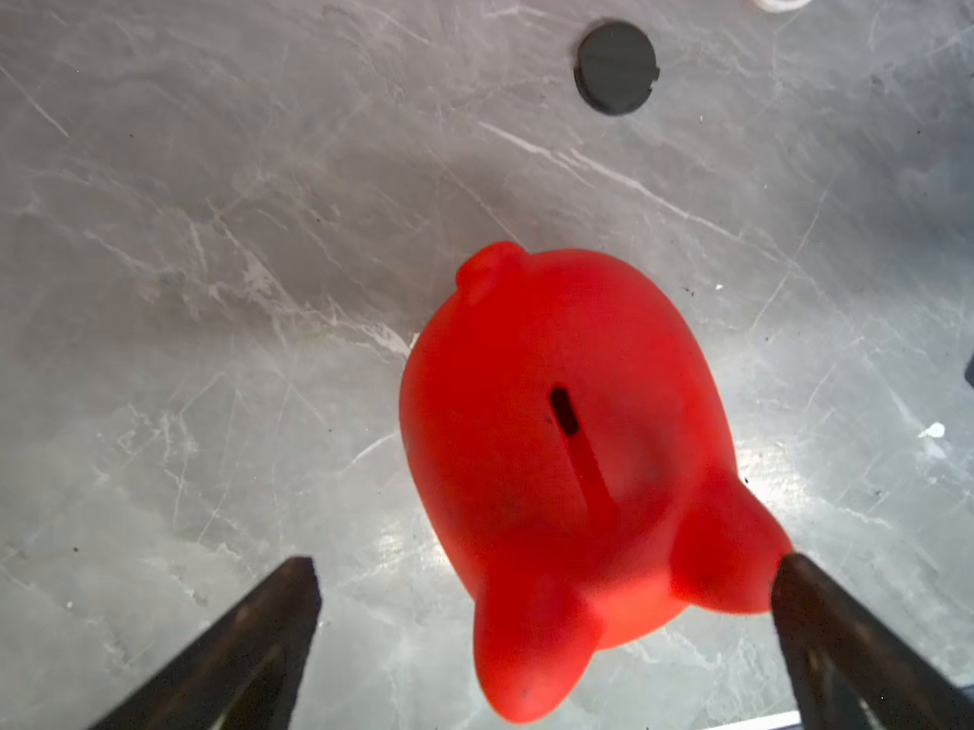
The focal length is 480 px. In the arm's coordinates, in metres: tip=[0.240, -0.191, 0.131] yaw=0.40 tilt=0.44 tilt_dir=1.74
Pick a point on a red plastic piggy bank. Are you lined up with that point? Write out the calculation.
Red plastic piggy bank: at (599, 522)
Spot straight below the gripper: (542, 539)
Offset right in the picture ≈ 0.013 m
Offset up in the picture ≈ 0.003 m
Picture right, in the arm's axes = (cos(yaw), sin(yaw)) = (cos(0.40), sin(0.40)) = (0.921, 0.389)
Picture up, in the arm's axes = (-sin(yaw), cos(yaw)) = (-0.389, 0.921)
Move = offset right × picture right + offset up × picture up = 0.013 × (0.921, 0.389) + 0.003 × (-0.389, 0.921) = (0.011, 0.008) m
New position = tip + move = (0.240, -0.191) + (0.011, 0.008) = (0.251, -0.183) m
Distance to move = √(0.011² + 0.008²) = 0.014 m
Lined up (within 0.02 m)? 0.014 < 0.02, so yes
